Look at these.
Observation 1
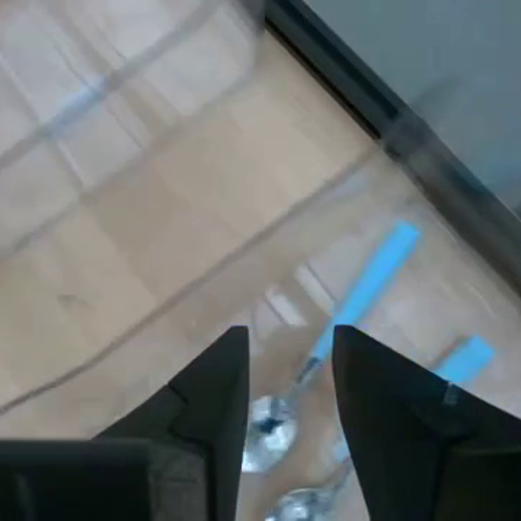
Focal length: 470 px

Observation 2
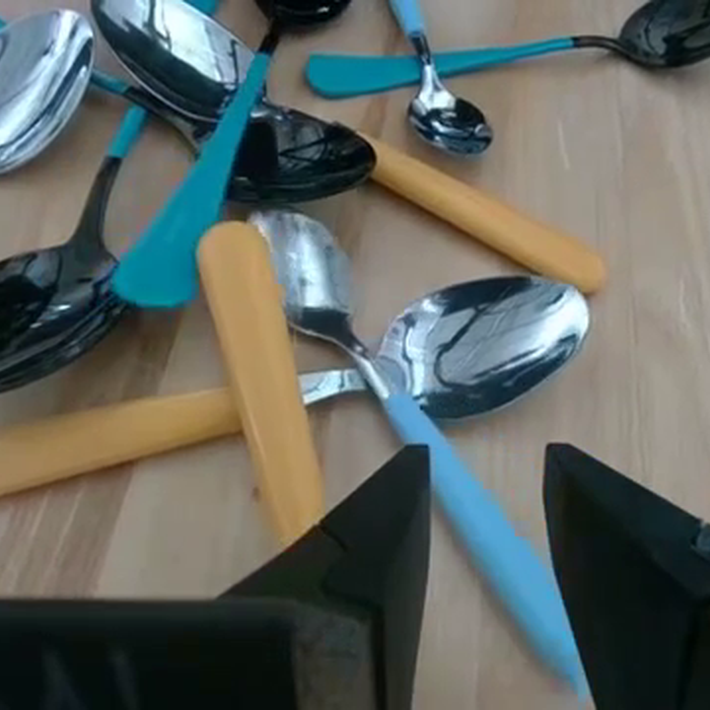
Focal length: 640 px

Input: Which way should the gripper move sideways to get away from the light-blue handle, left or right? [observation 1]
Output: Left
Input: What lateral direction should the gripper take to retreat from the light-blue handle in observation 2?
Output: Left
